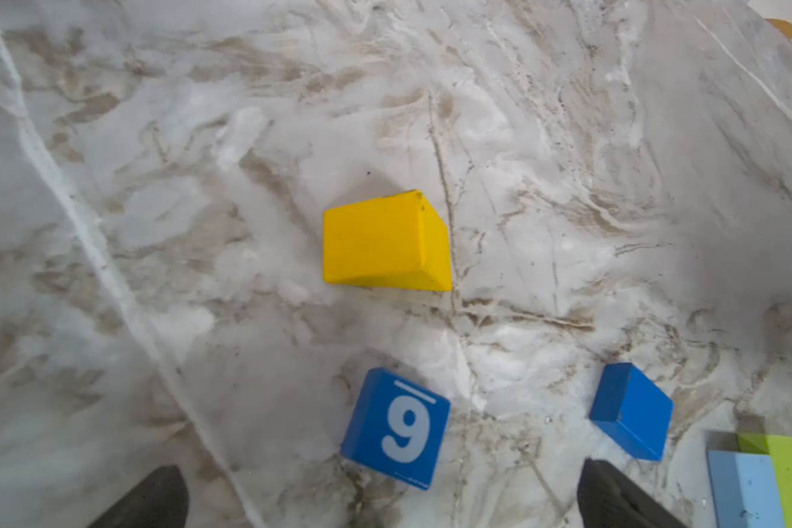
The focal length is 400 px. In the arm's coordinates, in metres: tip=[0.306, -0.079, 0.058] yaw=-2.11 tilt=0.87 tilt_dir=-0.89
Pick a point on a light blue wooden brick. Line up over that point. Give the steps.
Light blue wooden brick: pixel (744, 485)
Spot straight below the gripper: (326, 468)
Gap right in the image ≈ 0.207 m
Gap up in the image ≈ -0.016 m
Image right, in the arm's axes = (cos(yaw), sin(yaw)) = (cos(-2.11), sin(-2.11)) = (-0.513, -0.858)
Image up, in the arm's axes = (-sin(yaw), cos(yaw)) = (0.858, -0.513)
Move = gap right × image right + gap up × image up = 0.207 × (-0.513, -0.858) + (-0.016) × (0.858, -0.513) = (-0.120, -0.169) m
Goal = tip + move = (0.306, -0.079) + (-0.120, -0.169) = (0.186, -0.248) m
Length of the move = √((-0.120)² + (-0.169)²) = 0.207 m
Lined up to begin with (within 0.02 m)? 0.207 ≥ 0.02, so no
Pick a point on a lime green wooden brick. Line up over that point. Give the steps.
Lime green wooden brick: pixel (784, 448)
Spot straight below the gripper: (326, 468)
Gap right in the image ≈ 0.249 m
Gap up in the image ≈ 0.000 m
Image right, in the arm's axes = (cos(yaw), sin(yaw)) = (cos(-2.11), sin(-2.11)) = (-0.513, -0.858)
Image up, in the arm's axes = (-sin(yaw), cos(yaw)) = (0.858, -0.513)
Move = gap right × image right + gap up × image up = 0.249 × (-0.513, -0.858) + 0.000 × (0.858, -0.513) = (-0.128, -0.214) m
Goal = tip + move = (0.306, -0.079) + (-0.128, -0.214) = (0.178, -0.293) m
Length of the move = √((-0.128)² + (-0.214)²) = 0.249 m
Lined up to begin with (within 0.02 m)? 0.249 ≥ 0.02, so no
